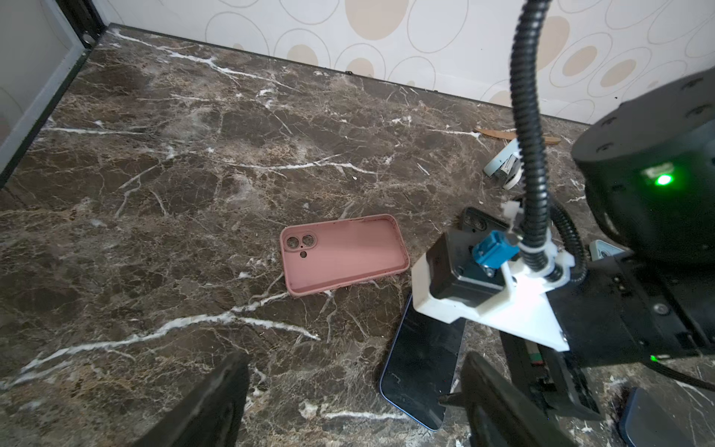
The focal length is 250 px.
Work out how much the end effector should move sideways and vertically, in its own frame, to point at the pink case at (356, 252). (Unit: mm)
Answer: right 5 mm, down 79 mm
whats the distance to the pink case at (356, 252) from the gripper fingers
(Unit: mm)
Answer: 211 mm
